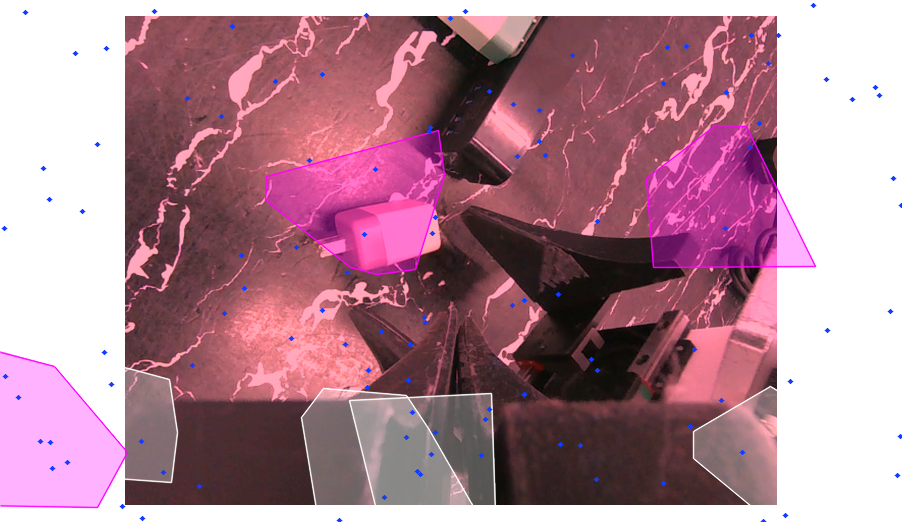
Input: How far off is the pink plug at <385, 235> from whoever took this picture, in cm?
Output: 21.9 cm
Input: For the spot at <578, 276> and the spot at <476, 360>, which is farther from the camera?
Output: the spot at <578, 276>
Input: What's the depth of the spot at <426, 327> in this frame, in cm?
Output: 29.0 cm
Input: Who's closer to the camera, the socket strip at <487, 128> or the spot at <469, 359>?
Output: the spot at <469, 359>
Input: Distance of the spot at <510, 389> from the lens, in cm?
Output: 8.3 cm
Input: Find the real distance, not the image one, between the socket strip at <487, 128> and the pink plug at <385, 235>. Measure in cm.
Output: 7.4 cm
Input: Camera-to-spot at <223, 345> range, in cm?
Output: 23.8 cm
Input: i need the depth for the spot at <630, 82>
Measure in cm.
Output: 32.0 cm
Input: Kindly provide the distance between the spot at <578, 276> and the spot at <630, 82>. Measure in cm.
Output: 18.3 cm
